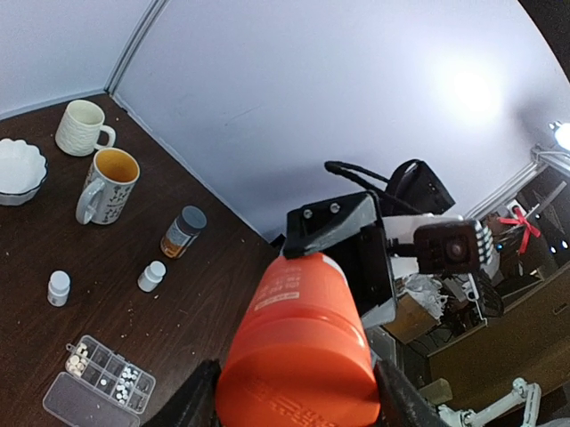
<question>If I want the fingers aimed exactly at the pill box near x=101, y=374, how do I shift them without going forward in cm? Positive means right and down.</question>
<answer>-27.4, 24.4</answer>
